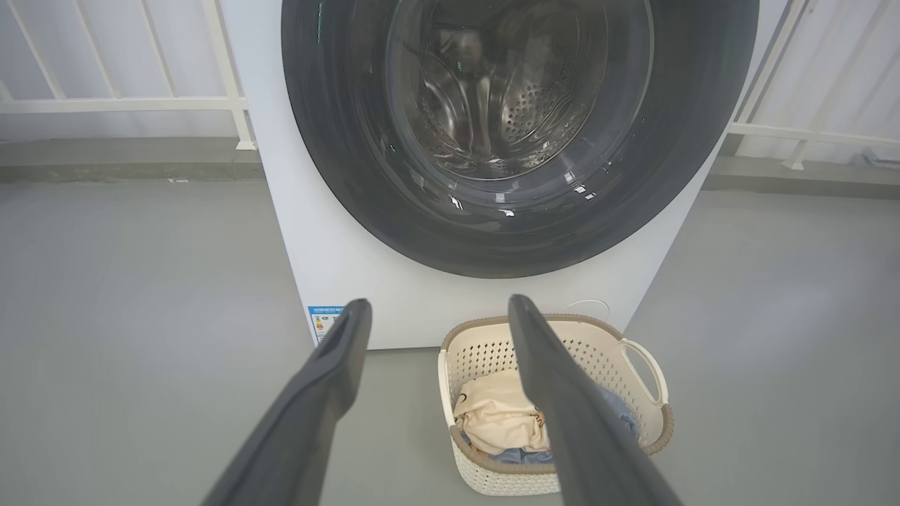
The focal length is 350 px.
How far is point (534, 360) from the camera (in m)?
0.090
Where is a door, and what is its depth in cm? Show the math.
Location: (337, 161)
Endpoints: (301, 139), (718, 139)
Apparent span = 718 - 301 = 417 px
Real span: about 45.1 cm
Depth = focal length * real span / apparent span = 350 * 45.1 / 417 = 37.9 cm
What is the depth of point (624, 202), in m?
0.432
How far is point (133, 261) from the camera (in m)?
0.786
